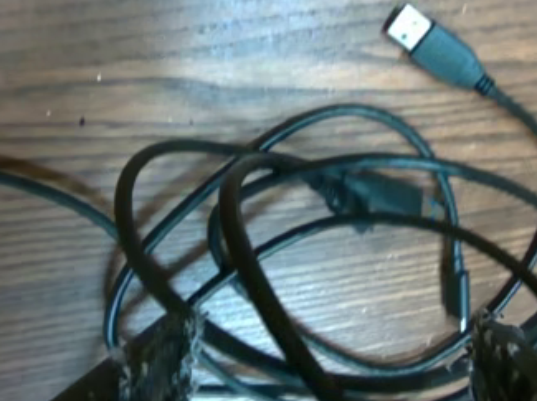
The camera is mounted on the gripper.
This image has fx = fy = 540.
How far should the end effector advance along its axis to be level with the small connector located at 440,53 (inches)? 4.9
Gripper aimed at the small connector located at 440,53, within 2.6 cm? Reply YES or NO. NO
